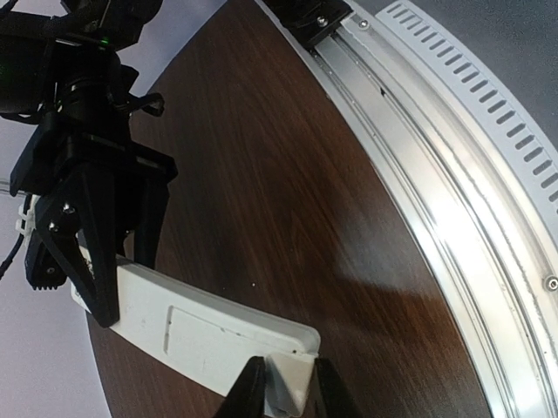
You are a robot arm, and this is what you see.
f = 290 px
the bar at [193, 323] distance from viewpoint = 10.6 cm.
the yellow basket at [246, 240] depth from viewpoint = Not in this picture.
